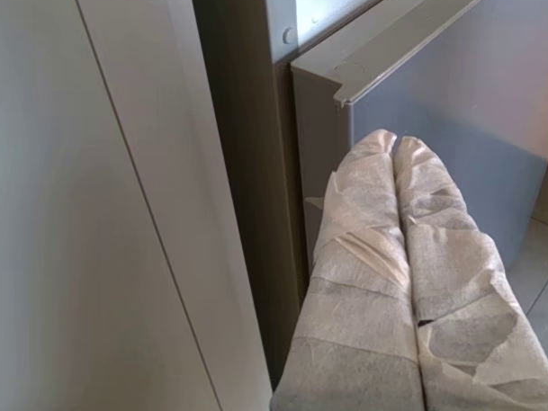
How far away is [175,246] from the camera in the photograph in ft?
1.334

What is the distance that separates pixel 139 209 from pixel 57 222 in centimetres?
5.3

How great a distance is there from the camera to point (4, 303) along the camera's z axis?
0.315m

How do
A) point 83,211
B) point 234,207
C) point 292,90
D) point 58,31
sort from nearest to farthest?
point 58,31 → point 83,211 → point 292,90 → point 234,207

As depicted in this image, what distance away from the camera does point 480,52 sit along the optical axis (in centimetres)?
47.3

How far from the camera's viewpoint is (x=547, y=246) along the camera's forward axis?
1198mm

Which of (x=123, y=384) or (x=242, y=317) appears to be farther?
(x=242, y=317)

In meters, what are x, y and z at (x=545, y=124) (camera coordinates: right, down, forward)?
(0.397, -0.119, 0.820)

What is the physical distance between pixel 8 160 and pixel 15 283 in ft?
0.235

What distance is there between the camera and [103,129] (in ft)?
1.019

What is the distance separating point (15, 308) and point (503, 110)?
50.1cm

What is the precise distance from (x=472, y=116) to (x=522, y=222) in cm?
56.7

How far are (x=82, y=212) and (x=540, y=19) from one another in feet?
1.627

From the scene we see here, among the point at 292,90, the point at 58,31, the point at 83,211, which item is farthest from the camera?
the point at 292,90

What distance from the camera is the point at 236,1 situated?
0.345m

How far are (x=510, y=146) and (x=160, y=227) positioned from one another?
49.1cm

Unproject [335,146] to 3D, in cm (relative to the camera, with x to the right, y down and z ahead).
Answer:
(3.9, -3.8, 37.1)

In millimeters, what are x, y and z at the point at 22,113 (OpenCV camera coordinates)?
(-111, -41, 272)

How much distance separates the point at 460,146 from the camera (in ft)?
1.770

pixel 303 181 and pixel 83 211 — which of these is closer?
pixel 83 211

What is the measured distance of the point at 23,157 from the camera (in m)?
0.284

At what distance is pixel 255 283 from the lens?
550 millimetres
